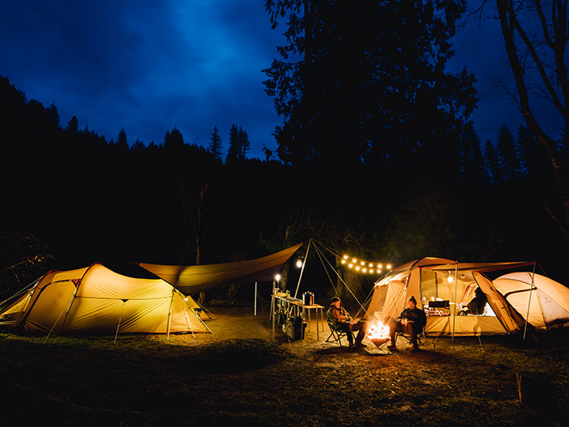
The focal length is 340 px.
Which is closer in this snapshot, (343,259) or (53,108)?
(343,259)

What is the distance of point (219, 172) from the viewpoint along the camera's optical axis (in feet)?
102

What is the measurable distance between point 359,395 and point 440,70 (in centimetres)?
1125

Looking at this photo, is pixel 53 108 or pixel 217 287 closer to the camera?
pixel 217 287

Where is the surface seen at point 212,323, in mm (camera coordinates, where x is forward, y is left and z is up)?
(10696, 2278, -3479)

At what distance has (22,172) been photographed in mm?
25495

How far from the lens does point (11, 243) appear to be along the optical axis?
1263cm

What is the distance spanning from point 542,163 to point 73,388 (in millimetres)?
39544

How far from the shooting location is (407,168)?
12.3m

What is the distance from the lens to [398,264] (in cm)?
1385

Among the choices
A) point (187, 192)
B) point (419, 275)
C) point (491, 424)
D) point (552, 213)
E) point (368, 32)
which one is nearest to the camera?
point (491, 424)

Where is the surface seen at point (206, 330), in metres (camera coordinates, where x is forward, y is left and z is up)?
(9.24, 2.15, -3.21)

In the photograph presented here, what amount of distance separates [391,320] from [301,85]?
9.05 meters

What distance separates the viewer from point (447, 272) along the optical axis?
10852 mm

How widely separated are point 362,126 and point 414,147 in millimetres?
1946

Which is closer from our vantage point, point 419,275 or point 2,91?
point 419,275

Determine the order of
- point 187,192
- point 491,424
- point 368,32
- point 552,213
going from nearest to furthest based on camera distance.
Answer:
point 491,424 < point 552,213 < point 368,32 < point 187,192

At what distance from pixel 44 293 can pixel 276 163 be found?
8802 millimetres

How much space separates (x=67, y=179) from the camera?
28.8 metres

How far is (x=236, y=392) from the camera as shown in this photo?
4.88 m

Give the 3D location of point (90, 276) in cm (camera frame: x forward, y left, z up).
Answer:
(886, 517, -166)

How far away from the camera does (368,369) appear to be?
6217mm

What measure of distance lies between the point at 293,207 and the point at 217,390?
9084mm
